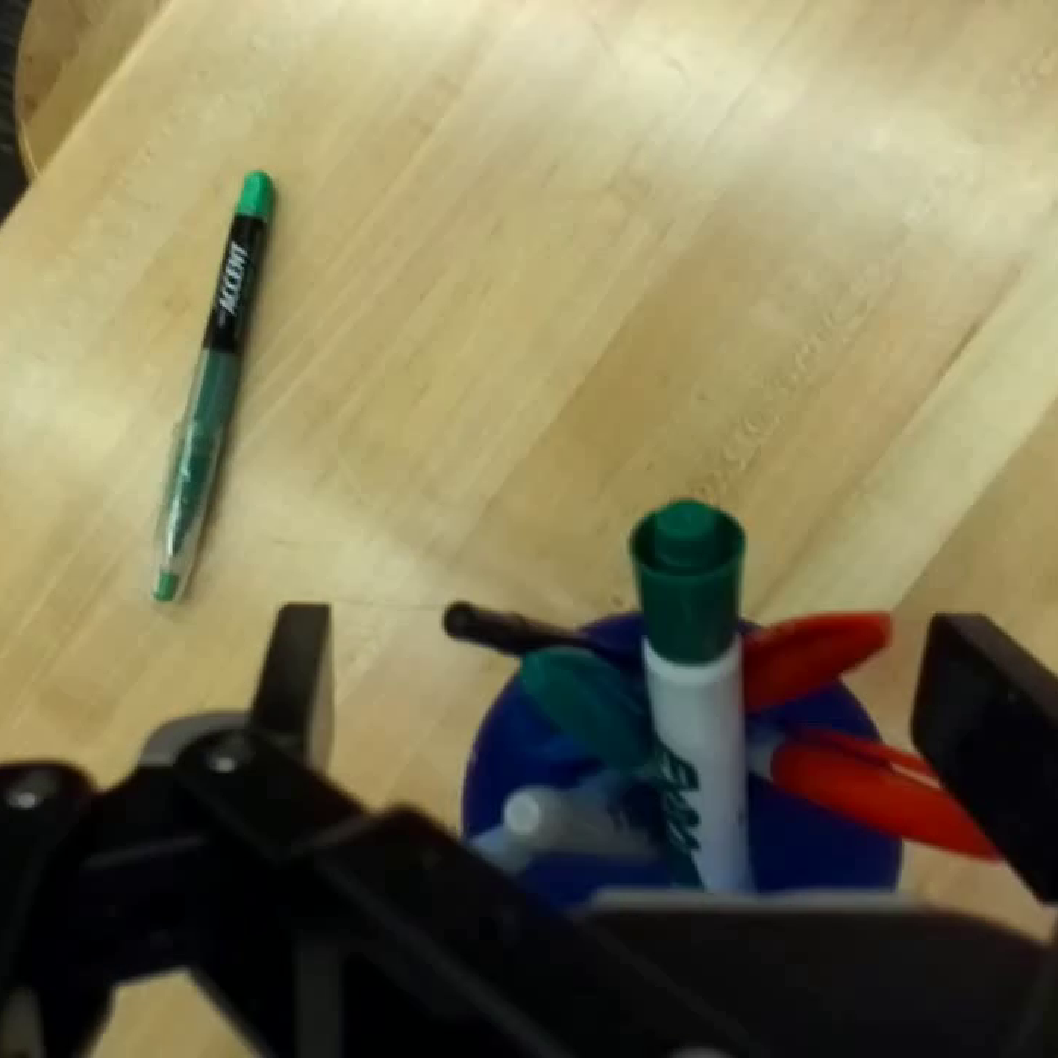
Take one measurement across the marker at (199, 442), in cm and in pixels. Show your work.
Real span ≈ 13.4 cm
Edge pixels: (159, 600), (267, 177)
Span in the image = √((267 − 159)² + (600 − 177)²) = 437 px
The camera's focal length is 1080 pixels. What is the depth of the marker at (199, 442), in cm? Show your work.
Depth = focal length × real span / span in the image = 1080 × 13.4 / 437 = 33.1 cm
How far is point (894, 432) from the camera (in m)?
0.306
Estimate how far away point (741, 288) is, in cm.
31.5
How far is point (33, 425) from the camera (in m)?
0.348
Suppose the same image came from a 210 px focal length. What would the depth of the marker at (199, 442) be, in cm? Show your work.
Depth = focal length × real span / span in the image = 210 × 13.4 / 437 = 6.4 cm
